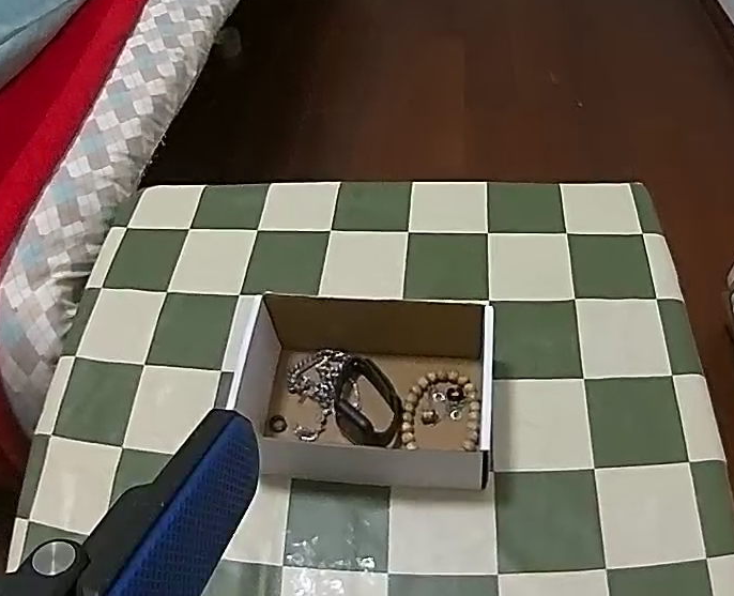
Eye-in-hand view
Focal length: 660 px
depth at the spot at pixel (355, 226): 622 mm
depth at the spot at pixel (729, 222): 1139 mm
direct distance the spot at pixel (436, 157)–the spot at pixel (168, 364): 894 mm
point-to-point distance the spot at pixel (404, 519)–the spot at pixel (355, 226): 284 mm
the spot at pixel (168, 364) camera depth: 549 mm
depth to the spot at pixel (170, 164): 1376 mm
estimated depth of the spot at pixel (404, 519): 449 mm
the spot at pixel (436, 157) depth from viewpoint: 1315 mm
